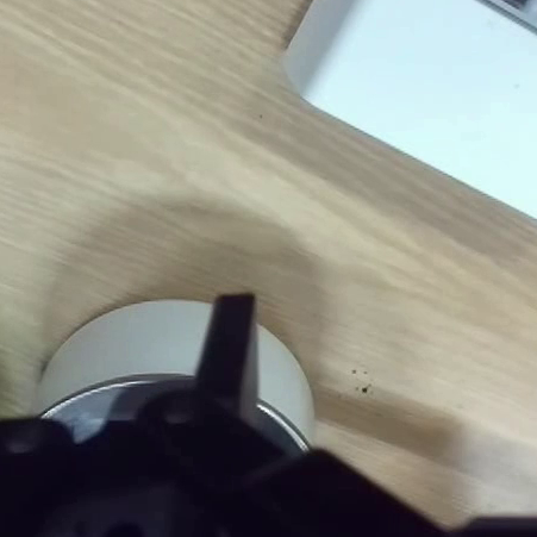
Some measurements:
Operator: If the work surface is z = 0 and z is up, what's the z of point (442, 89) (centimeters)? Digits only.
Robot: 5.8
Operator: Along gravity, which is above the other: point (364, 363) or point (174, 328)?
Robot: point (174, 328)
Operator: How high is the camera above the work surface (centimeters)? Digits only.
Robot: 44.0
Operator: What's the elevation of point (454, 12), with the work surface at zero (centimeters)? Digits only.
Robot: 5.9
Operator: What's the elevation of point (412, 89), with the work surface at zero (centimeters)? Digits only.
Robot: 5.8
